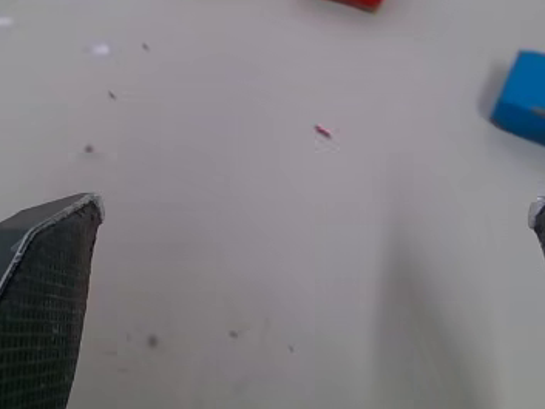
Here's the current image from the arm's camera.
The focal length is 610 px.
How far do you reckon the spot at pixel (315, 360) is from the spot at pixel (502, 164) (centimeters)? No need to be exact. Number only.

9

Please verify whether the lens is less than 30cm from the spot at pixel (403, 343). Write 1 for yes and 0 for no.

1

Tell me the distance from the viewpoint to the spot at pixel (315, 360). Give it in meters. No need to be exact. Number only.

0.13

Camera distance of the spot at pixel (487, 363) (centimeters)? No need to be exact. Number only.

14

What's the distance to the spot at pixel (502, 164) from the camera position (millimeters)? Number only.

186

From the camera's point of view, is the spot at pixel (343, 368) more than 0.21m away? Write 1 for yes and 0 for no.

0

